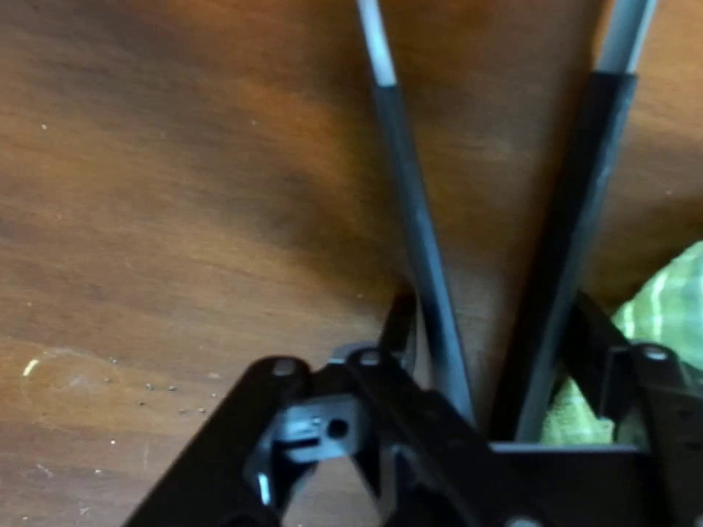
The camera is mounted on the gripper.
- the surface at 435,263 camera distance: 14.6 cm
- the surface at 58,79 observed depth: 13.8 cm
- farther from viewpoint the surface at 122,262 vs the surface at 603,110: the surface at 122,262
- the surface at 534,181 depth (from camera): 14.7 cm
- line length the surface at 603,110 to the surface at 122,262: 13.6 cm
- depth reading for the surface at 586,99: 13.7 cm
